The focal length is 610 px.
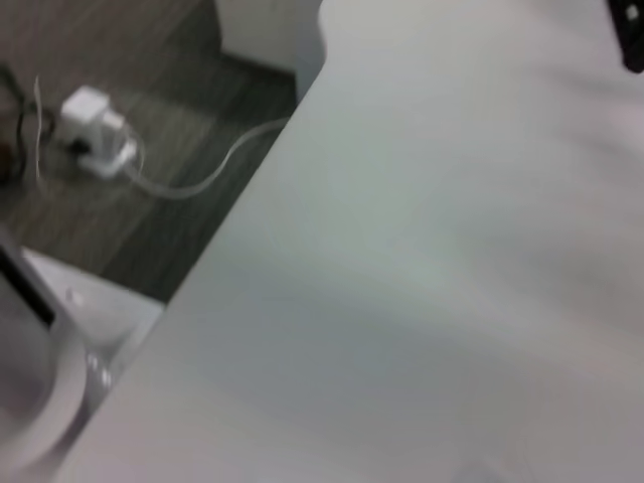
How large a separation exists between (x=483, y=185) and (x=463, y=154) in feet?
0.071

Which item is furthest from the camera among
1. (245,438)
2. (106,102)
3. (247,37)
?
(247,37)

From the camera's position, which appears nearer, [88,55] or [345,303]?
[345,303]

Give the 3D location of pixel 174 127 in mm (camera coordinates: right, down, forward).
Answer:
(-335, -251, 1327)

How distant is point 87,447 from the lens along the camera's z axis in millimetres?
228

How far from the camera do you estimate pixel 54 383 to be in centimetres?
62.8

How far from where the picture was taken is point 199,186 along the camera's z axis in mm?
1235

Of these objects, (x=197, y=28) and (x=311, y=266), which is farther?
(x=197, y=28)

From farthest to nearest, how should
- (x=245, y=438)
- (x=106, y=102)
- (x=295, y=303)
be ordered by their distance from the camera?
1. (x=106, y=102)
2. (x=295, y=303)
3. (x=245, y=438)

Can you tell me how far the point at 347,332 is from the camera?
255 millimetres

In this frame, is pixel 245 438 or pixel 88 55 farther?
pixel 88 55

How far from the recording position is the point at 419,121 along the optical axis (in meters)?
0.325

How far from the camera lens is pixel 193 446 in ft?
0.751

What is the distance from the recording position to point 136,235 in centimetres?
116.5

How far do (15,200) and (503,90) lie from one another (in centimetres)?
112.9

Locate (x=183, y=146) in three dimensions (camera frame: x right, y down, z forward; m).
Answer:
(-0.308, -0.205, 1.296)

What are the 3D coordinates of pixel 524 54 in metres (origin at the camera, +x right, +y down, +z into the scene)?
(0.113, -0.109, 0.356)

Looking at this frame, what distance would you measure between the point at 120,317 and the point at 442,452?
0.634 m

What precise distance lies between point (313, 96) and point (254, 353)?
0.153m

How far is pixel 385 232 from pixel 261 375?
0.088 m

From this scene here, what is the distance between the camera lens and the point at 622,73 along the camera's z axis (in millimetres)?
348

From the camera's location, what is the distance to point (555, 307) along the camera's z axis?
0.264m

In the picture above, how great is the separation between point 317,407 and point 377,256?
0.075 metres
